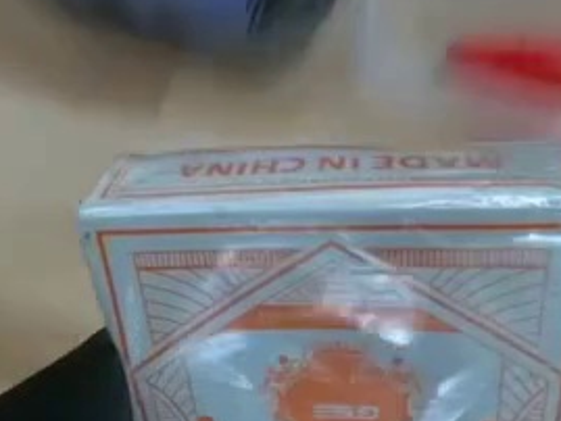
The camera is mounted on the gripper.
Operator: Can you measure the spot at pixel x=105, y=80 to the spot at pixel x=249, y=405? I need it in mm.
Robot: 244 mm
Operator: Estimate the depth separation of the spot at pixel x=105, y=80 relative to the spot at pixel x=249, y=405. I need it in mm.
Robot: 215 mm
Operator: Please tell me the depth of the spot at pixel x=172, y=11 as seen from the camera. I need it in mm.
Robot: 256 mm
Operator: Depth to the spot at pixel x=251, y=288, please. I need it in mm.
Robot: 86 mm
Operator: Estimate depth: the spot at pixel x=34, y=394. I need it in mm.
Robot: 79 mm
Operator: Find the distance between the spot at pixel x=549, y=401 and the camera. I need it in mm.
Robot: 89 mm
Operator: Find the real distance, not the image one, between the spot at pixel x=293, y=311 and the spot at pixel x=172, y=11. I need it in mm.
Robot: 195 mm
